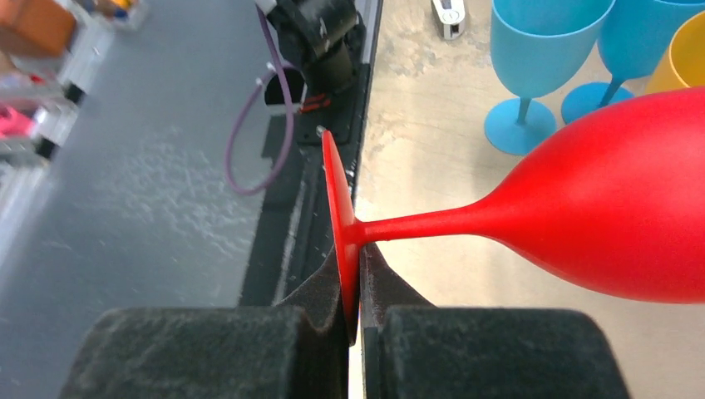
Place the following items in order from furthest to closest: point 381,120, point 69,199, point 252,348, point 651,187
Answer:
point 69,199, point 381,120, point 651,187, point 252,348

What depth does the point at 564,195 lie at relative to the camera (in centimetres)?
11.5

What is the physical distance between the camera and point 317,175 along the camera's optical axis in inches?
17.16

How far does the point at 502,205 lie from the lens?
0.126 m

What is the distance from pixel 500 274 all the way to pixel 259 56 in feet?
1.500

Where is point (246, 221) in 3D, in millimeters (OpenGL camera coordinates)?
(-135, -19, -432)

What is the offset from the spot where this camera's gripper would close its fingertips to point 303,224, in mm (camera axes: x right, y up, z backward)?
(-63, -6, -265)

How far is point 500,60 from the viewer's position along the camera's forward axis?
29.1 centimetres

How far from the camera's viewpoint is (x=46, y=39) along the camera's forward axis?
3.351 ft

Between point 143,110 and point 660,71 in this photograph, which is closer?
point 660,71

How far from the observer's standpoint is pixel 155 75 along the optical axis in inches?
23.28

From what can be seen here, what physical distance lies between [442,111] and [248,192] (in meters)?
0.257

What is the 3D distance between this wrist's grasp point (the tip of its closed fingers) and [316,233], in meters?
0.264

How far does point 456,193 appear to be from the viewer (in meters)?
0.391

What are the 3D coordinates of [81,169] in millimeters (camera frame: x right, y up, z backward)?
(-423, 54, -543)

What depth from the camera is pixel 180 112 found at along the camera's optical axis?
539 mm

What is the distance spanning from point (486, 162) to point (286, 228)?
0.236 m

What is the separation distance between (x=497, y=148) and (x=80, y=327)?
0.533m

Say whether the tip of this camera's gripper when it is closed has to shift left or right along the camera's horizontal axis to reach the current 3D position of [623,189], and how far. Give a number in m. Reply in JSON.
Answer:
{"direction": "right", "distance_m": 0.081}

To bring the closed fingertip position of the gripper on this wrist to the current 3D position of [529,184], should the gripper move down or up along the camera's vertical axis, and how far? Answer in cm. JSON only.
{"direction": "up", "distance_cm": 2.2}

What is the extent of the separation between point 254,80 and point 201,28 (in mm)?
186

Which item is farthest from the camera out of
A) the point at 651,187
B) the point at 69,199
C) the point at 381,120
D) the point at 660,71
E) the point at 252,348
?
the point at 69,199

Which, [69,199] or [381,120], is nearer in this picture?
[381,120]

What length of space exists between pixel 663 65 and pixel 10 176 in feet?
2.736

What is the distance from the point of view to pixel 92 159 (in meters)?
0.546

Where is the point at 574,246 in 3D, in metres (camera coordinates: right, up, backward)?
(0.070, -0.013, -0.117)
